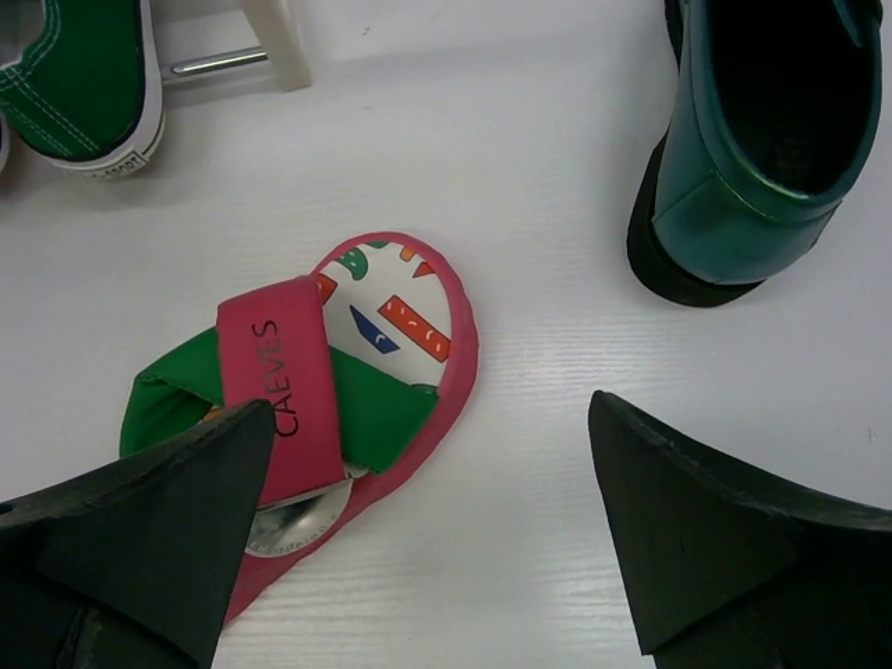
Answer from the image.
Mirror this picture across its vertical midline: is the green sneaker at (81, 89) now right or left of centre?
1: left 2: right
=> 2
If the arm reached for the image centre instead of the green sneaker, which way would it need to shift to reach the green sneaker, left or right?
1: left 2: right
=> 1
